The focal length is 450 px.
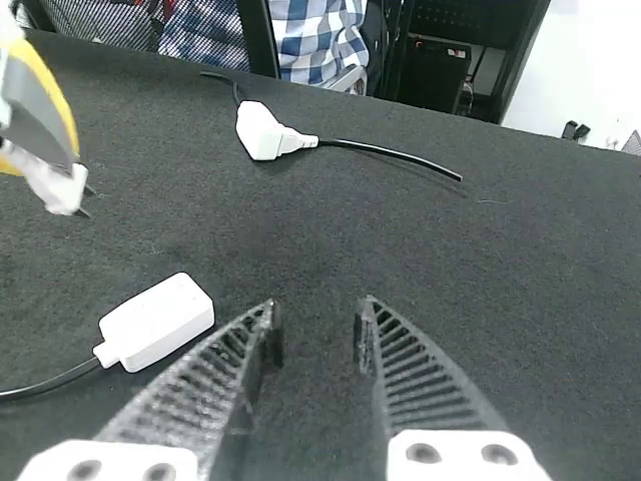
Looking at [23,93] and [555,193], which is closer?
[23,93]

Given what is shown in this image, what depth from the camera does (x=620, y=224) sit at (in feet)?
1.007

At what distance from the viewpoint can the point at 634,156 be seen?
0.366 m

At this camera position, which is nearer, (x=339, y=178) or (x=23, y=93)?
(x=23, y=93)

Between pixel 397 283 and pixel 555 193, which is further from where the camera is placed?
pixel 555 193

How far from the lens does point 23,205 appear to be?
0.290 meters

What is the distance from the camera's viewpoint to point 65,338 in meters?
0.225

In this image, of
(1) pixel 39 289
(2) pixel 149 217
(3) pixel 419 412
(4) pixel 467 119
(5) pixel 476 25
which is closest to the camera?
(3) pixel 419 412

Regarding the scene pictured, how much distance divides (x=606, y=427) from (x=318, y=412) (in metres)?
0.132

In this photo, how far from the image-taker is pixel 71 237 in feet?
0.894

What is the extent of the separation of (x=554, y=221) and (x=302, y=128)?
0.654ft

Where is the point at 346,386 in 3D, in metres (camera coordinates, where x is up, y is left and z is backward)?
(-0.071, -0.015, -0.214)

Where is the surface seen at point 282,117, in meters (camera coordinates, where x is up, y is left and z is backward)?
(0.099, 0.027, -0.385)

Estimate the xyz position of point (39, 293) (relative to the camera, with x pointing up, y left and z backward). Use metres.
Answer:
(-0.031, 0.146, -0.243)

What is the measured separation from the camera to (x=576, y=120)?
150.2 centimetres

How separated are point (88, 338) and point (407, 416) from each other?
0.188 m

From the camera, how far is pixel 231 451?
90 mm

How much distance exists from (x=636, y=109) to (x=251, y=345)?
1492 mm

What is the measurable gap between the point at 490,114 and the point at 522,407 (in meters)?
1.652

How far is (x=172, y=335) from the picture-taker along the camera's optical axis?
21.8 cm

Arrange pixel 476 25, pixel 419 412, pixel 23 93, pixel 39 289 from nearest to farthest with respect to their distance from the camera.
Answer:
1. pixel 419 412
2. pixel 23 93
3. pixel 39 289
4. pixel 476 25

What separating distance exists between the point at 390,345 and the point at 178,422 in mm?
50

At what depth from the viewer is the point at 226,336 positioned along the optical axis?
0.112 m
